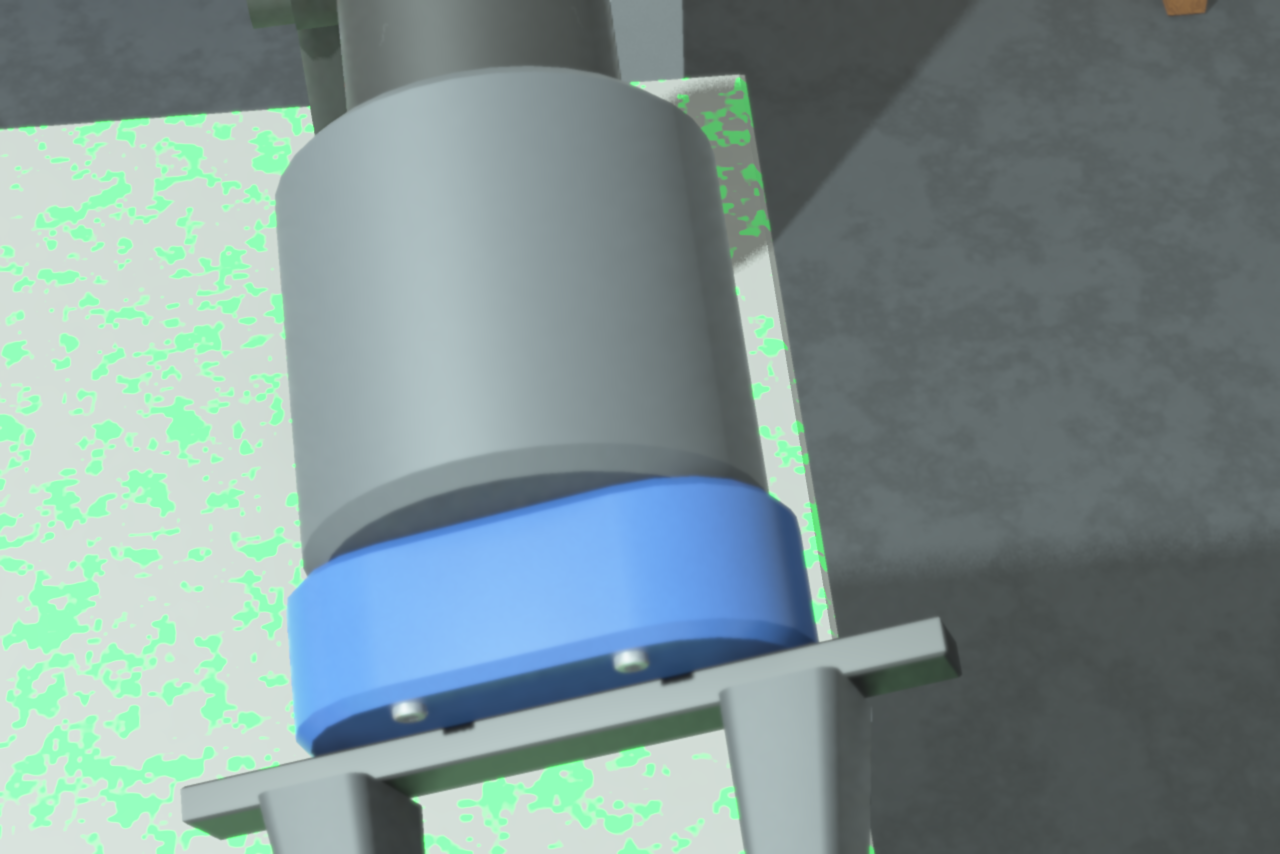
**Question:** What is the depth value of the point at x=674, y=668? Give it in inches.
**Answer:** About 14.3 inches.

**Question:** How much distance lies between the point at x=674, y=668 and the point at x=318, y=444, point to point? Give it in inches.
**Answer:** About 2.5 inches.

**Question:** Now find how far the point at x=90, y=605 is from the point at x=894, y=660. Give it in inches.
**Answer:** About 14.5 inches.

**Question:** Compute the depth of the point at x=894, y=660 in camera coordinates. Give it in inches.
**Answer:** About 14.0 inches.

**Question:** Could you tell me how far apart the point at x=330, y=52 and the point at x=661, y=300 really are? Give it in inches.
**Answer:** About 10.2 inches.

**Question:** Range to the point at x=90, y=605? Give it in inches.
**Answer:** About 26.6 inches.

